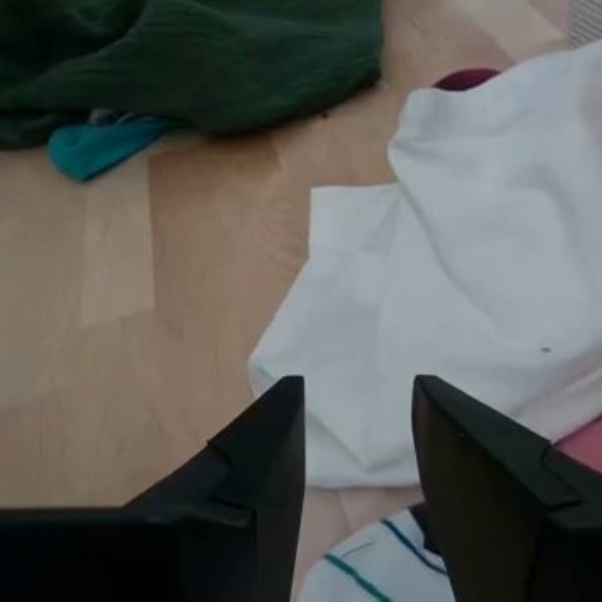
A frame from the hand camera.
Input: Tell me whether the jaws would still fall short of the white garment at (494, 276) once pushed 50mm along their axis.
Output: Yep.
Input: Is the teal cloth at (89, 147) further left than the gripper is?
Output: Yep.
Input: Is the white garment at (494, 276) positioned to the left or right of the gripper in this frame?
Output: Right.
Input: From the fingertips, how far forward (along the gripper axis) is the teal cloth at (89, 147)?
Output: 29.1cm.
